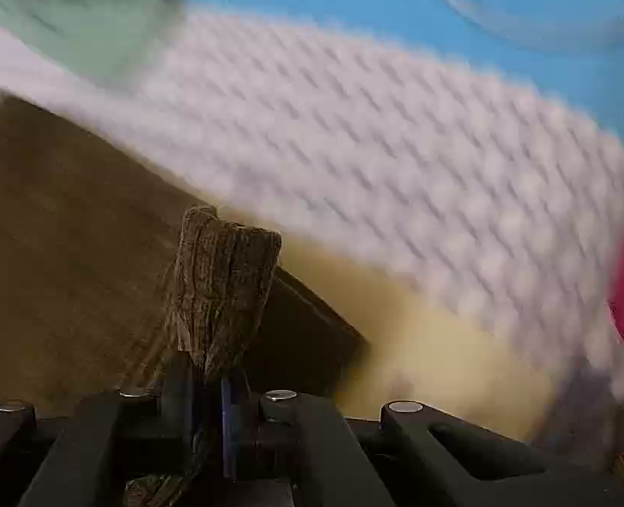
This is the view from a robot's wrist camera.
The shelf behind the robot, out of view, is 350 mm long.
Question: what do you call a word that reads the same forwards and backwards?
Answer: A palindrome

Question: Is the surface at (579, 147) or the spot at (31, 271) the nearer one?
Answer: surface at (579, 147)

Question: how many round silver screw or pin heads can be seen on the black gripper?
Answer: Four

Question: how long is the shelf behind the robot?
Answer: The shelf behind the robot is 350 mm long.

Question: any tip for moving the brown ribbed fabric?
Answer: Keep a firm pinch, lift slowly

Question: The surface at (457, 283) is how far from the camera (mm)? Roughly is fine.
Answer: 188

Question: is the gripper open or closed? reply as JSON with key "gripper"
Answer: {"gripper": "closed"}

